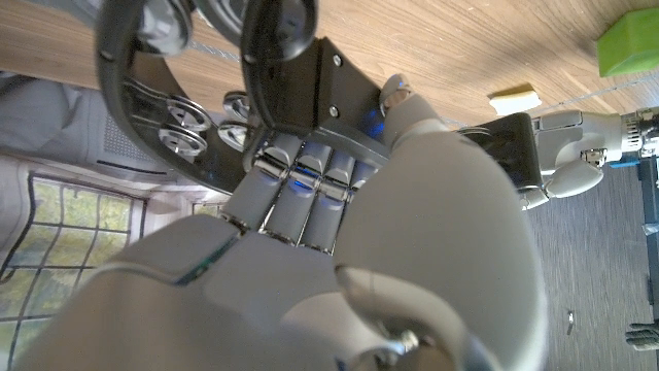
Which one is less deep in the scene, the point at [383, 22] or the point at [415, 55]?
The point at [383, 22].

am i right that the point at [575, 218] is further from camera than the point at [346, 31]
Yes.

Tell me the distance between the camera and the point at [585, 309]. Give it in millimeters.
About 1480 mm.

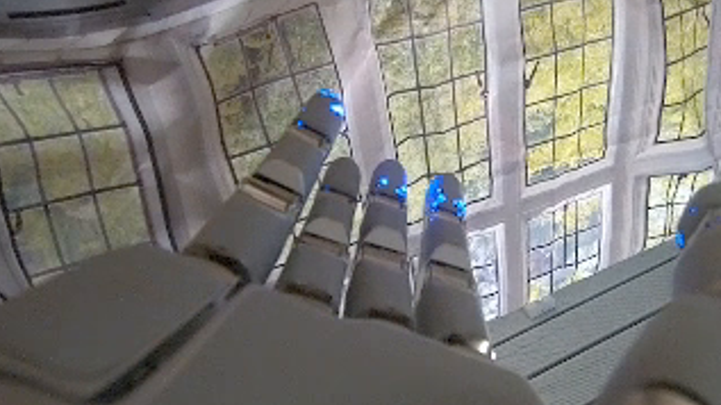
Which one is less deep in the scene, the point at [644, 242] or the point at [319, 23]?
The point at [319, 23].

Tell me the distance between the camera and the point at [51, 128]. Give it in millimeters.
About 673 mm.

